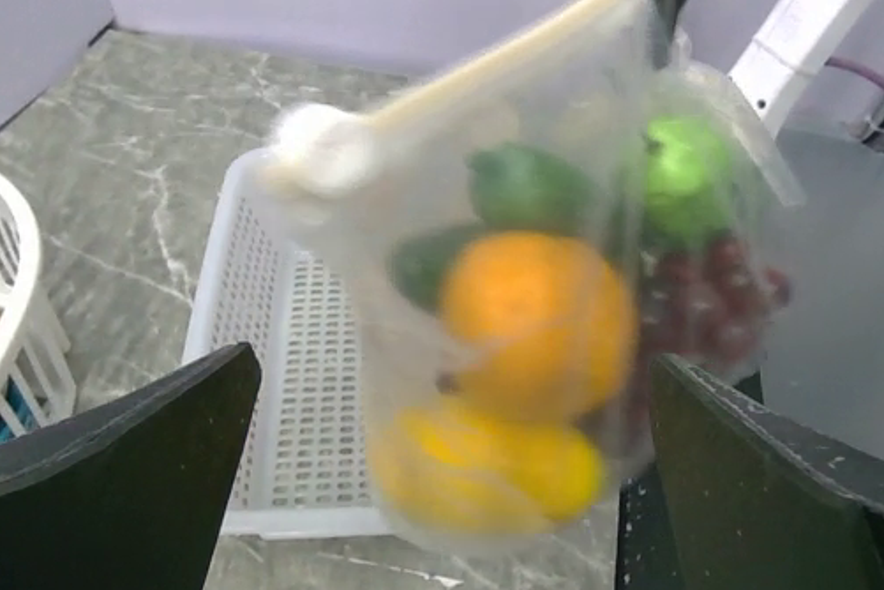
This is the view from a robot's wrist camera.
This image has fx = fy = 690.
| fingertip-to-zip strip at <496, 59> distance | 67 mm |
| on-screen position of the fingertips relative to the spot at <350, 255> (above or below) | below |
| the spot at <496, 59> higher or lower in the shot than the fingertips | higher |
